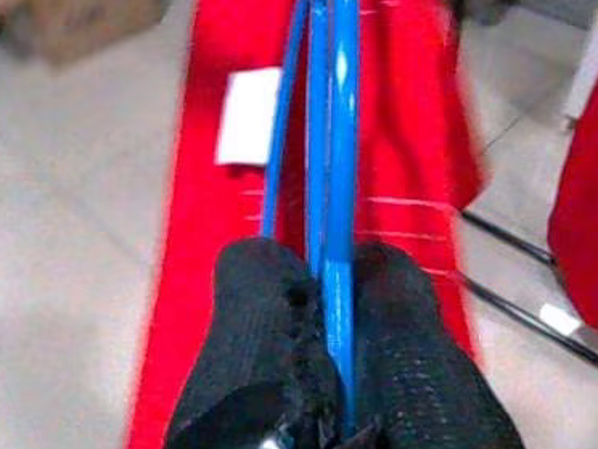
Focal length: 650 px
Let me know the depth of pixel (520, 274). About 1.132m
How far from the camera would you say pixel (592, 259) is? About 0.923m
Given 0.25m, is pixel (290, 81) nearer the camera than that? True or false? True
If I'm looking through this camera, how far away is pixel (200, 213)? About 0.152m
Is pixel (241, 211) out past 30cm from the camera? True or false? False
